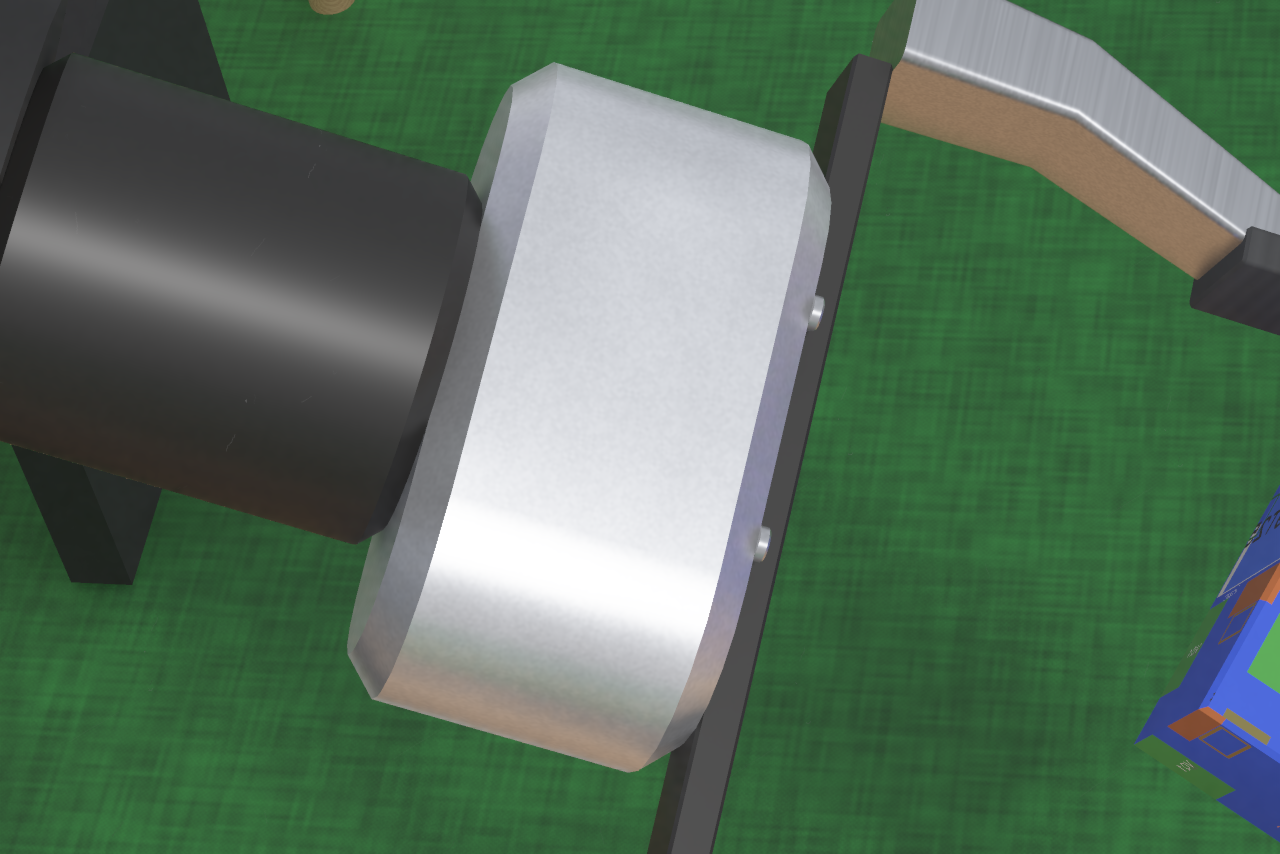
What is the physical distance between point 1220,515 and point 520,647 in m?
1.308

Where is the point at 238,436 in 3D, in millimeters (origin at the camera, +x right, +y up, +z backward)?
(-53, -1, -463)

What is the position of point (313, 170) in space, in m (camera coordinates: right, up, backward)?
(-0.043, 0.034, -0.466)

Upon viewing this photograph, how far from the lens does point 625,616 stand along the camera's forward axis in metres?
0.460

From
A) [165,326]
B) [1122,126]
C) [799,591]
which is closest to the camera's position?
[165,326]

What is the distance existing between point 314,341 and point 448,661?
1.78 inches

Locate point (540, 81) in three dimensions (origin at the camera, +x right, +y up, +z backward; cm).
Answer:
(-1.4, 4.7, -48.5)

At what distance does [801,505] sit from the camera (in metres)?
1.774

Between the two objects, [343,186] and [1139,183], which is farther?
[1139,183]

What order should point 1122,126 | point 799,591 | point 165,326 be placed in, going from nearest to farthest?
point 165,326
point 1122,126
point 799,591

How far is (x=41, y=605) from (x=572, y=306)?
137.1 centimetres

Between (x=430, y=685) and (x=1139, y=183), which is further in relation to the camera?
(x=1139, y=183)

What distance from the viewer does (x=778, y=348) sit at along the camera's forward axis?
0.474 metres

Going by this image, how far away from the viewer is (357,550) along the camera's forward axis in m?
1.797

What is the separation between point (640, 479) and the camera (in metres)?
0.464

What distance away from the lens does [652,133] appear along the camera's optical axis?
48.1 cm

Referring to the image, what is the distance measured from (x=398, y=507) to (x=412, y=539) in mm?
12

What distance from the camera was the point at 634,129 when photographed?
480mm

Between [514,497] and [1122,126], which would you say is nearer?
[514,497]

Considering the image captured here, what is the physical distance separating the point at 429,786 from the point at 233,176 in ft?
4.111

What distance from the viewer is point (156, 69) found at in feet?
5.932

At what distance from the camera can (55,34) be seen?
0.479 m

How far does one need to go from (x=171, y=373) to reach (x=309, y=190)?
1.19 inches
